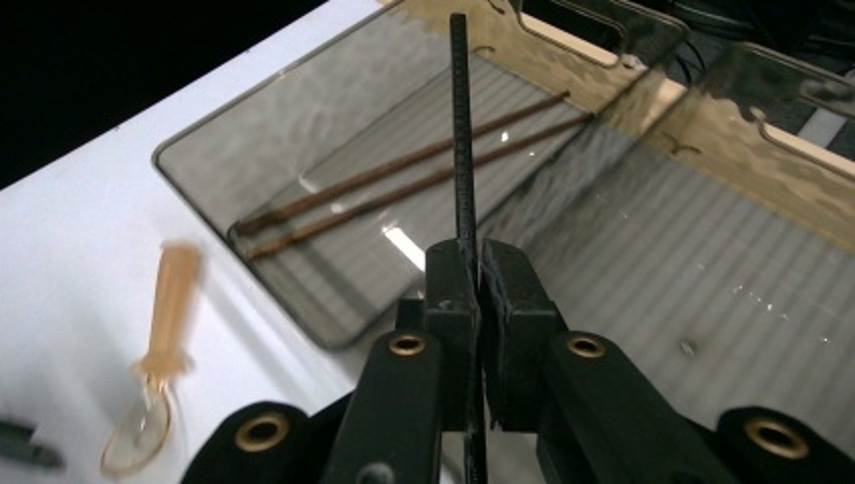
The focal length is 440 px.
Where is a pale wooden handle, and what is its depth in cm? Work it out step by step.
Location: (162, 364)
Edge pixels: (158, 381), (186, 244)
Size in the image = sqrt((186 - 158)^2 + (381 - 244)^2) = 140 px
True size ≈ 8.1 cm
Depth = focal length * true size / size in the image = 440 * 8.1 / 140 = 25.5 cm
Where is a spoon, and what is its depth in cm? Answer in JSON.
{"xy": [134, 444], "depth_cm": 22.3}
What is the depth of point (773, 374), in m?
0.212
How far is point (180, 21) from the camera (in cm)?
40.2
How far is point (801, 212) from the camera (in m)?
0.253
